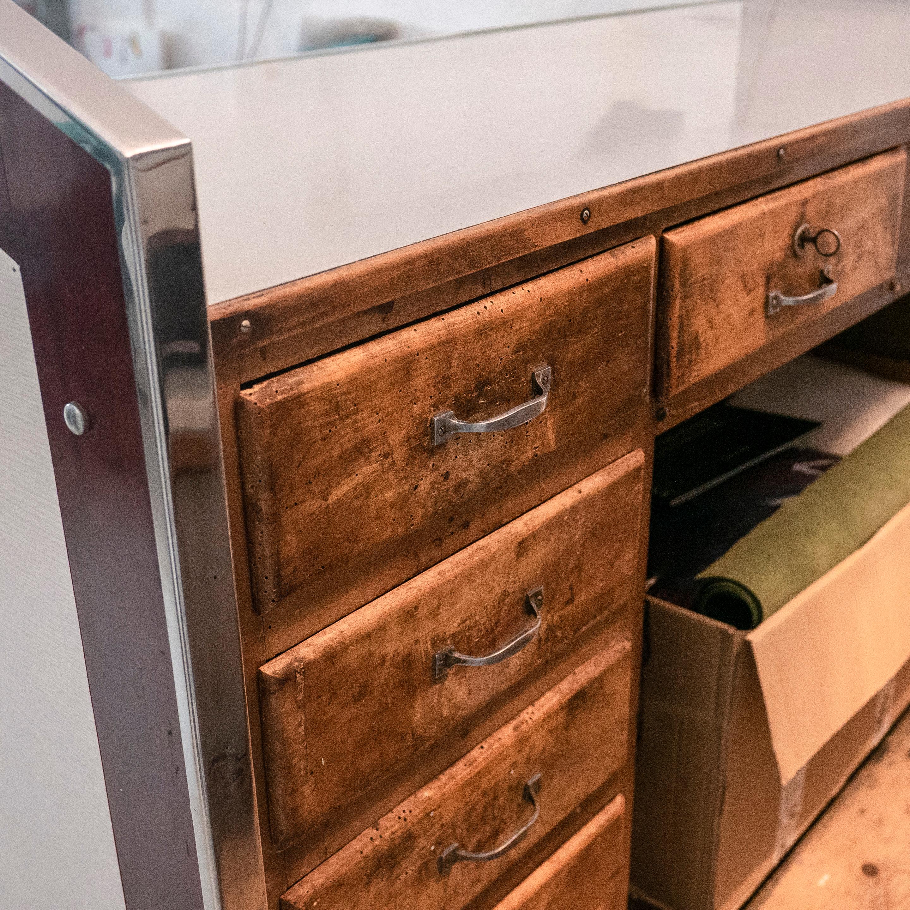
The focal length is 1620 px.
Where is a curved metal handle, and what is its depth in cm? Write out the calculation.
Position in the image: (501, 420)
Edge pixels: (432, 437), (549, 393)
Span in the image = sqrt((549 - 432)**2 + (437 - 393)**2) = 125 px
True span ~ 9.5 cm
Distance = focal length * true span / span in the image = 1620 * 9.5 / 125 = 123.1 cm
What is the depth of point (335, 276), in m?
1.113
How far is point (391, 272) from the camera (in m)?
1.146
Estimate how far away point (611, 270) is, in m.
1.335
